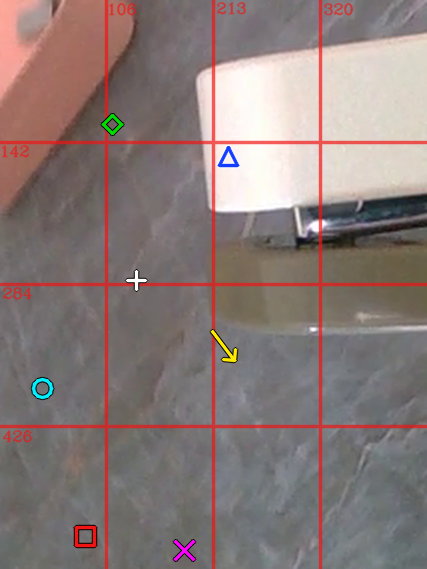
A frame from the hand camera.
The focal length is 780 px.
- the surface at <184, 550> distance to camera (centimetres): 27.6
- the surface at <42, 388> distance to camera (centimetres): 32.5
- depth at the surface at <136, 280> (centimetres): 30.0
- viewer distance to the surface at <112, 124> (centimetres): 31.7
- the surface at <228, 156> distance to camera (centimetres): 8.0
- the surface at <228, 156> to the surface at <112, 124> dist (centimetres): 24.7
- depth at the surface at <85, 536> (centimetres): 30.4
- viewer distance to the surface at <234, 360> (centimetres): 27.0
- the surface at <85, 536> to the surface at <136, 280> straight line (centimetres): 9.3
